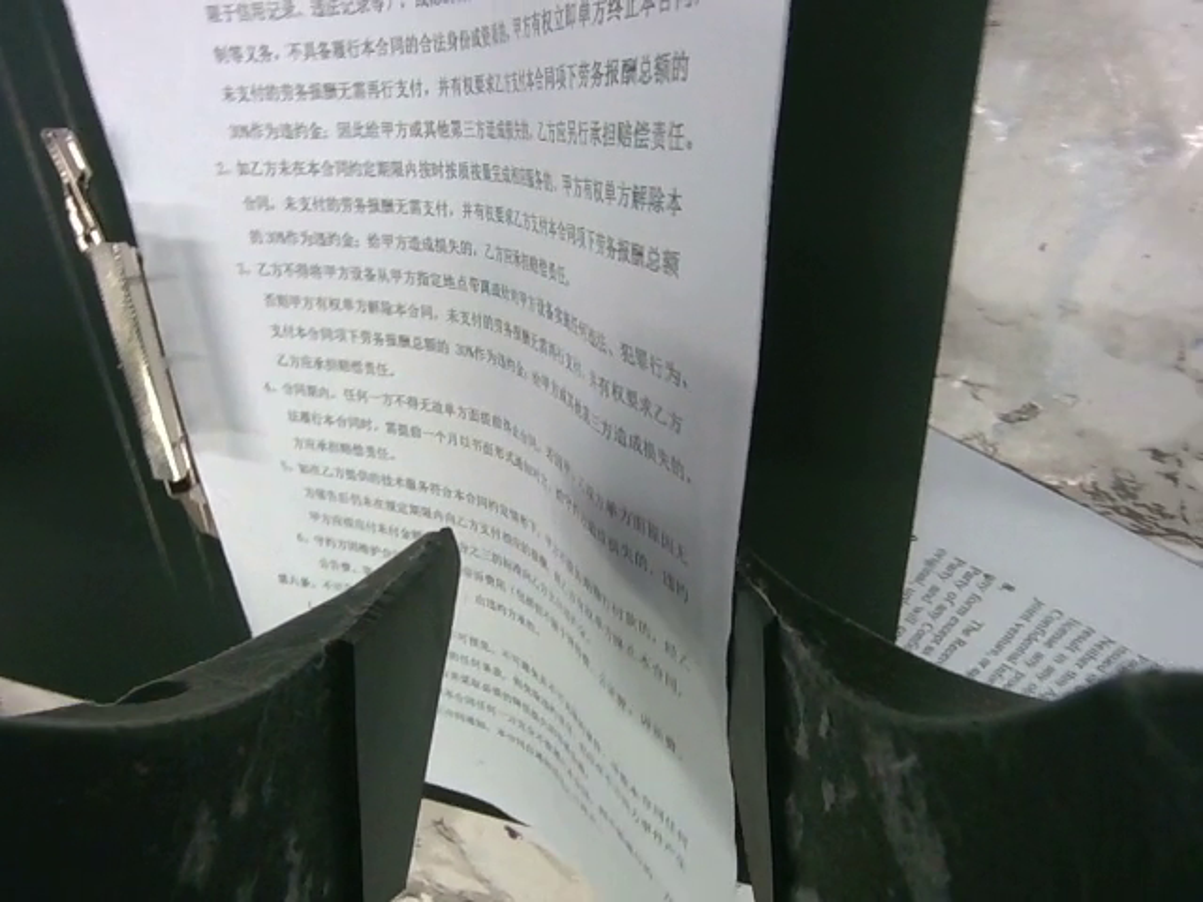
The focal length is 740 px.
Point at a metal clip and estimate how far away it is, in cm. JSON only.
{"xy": [115, 262], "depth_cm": 20.7}
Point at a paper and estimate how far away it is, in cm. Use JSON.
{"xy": [453, 235], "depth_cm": 18.4}
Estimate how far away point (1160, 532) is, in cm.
16.0
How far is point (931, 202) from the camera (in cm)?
14.8
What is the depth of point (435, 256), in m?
0.187
